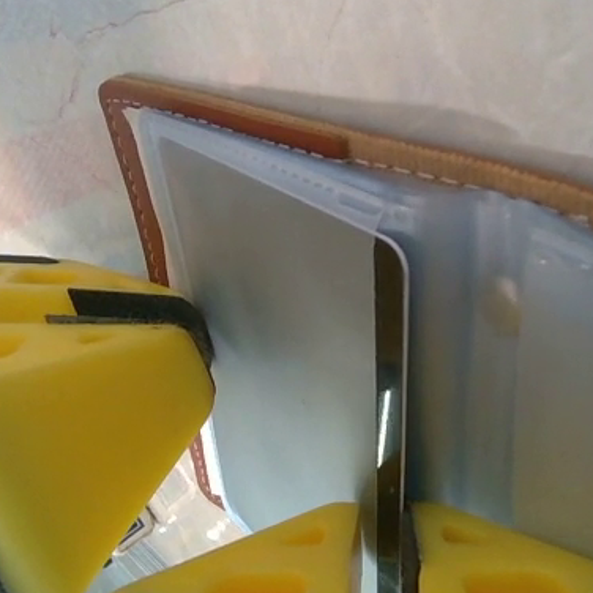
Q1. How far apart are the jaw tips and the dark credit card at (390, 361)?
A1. Approx. 0.03 m.

